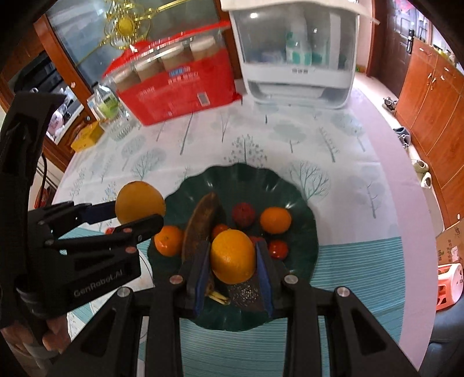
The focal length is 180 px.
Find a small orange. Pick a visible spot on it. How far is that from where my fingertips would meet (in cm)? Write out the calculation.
Where the fingertips would meet: pixel (234, 248), depth ≈ 12.9 cm
Small orange: pixel (276, 219), depth ≈ 21.3 cm
Ahead = object depth - fingertip depth = 21.3 - 12.9 = 8.4 cm
Right of the fingertips ≈ 5.2 cm
Down from the fingertips ≈ -1.2 cm
Straight-line distance = sqrt(ahead^2 + right^2 + down^2) = sqrt(8.4^2 + 5.2^2 + (-1.2)^2) = 10.0 cm
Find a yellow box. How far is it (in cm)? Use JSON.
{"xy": [87, 138], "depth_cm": 47.1}
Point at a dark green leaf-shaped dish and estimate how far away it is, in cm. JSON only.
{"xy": [237, 184], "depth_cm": 27.3}
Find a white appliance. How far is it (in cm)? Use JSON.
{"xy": [310, 70], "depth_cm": 25.1}
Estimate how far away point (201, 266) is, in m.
0.091
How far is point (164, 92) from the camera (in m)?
0.338
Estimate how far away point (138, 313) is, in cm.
6.2
